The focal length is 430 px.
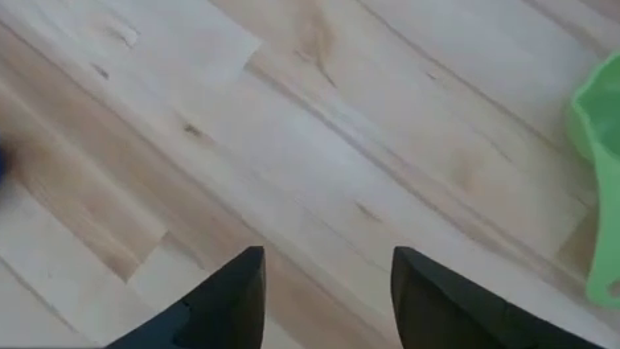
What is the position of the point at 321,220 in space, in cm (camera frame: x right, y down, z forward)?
(0.7, 2.8, 25.7)

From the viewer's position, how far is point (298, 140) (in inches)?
10.44

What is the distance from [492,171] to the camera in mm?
252

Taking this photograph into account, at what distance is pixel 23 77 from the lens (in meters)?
0.29

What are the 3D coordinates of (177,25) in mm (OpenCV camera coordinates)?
(-87, -98, 283)

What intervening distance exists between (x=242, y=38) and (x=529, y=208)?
201mm

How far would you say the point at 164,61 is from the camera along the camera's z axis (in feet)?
0.92

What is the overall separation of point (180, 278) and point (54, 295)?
0.282 ft

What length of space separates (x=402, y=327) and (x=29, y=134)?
288mm

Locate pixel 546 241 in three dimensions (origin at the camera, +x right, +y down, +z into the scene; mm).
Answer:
(133, 38, 245)

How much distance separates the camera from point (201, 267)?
0.853 feet

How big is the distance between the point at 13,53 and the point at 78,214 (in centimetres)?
12.5

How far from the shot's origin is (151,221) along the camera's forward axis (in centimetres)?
26.7

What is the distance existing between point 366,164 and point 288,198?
5.1 cm

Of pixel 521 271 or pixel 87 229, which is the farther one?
pixel 87 229

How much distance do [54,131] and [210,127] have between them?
0.357 ft

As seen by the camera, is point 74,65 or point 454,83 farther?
point 74,65

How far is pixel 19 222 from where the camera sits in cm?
27.5

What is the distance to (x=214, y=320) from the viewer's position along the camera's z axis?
0.07 metres

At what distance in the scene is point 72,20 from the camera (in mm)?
291

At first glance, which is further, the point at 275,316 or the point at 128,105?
the point at 128,105
